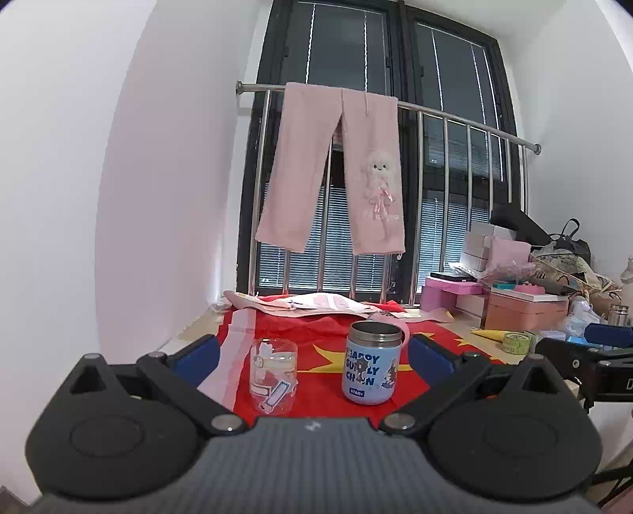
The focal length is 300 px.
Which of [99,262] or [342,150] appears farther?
[342,150]

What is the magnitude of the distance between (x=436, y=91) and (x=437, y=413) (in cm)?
166.0

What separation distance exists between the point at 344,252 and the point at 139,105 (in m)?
0.944

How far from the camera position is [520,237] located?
102.5 centimetres

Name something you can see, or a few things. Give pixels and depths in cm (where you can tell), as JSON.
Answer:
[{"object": "red flag cloth", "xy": [328, 390], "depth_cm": 44.5}, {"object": "clear glass cup", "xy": [273, 376]}, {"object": "blue steel cup", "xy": [371, 362], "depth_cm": 38.6}]

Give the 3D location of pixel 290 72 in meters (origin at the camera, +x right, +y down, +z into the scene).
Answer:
(-0.113, -0.923, 1.190)

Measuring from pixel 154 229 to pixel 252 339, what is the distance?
34.3cm

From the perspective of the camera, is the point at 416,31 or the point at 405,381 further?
the point at 416,31

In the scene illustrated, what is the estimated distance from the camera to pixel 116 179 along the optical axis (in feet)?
1.100

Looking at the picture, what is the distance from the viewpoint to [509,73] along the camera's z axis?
1284mm

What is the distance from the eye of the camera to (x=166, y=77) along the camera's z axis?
1.366 feet

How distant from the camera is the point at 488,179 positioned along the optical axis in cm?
124.9

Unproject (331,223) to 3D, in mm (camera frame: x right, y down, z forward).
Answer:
(67, -164, 1164)

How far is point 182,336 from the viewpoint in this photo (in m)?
0.650

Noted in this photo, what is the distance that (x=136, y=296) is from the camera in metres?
0.436

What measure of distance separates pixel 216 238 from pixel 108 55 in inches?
31.54

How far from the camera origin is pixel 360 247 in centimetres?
106.6

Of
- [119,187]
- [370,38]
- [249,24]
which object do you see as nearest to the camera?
[119,187]
